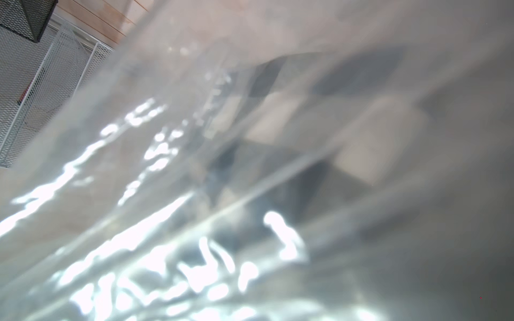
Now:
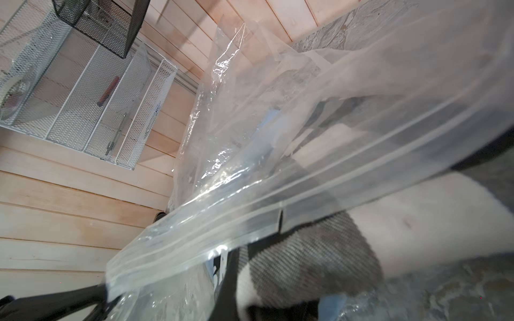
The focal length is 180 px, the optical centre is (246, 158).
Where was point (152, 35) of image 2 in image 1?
[81, 14]
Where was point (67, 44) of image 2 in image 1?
out of view
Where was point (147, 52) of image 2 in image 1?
[75, 34]
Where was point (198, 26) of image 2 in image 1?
[133, 0]
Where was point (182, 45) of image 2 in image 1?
[121, 25]
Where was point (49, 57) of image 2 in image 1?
out of view
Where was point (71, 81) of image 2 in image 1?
out of view
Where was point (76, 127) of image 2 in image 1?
out of view
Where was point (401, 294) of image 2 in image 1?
out of view
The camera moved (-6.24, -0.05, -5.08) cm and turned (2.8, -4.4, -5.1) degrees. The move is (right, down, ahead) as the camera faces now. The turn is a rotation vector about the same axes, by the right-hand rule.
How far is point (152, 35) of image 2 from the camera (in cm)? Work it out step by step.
Same point in image 1: (81, 14)
Lens distortion: small, but non-square pixels can throw off triangulation
Depth by eye ≈ 54.7 cm
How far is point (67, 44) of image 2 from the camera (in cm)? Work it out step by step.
Same point in image 1: out of view, so can't triangulate
Depth by eye ≈ 47.7 cm
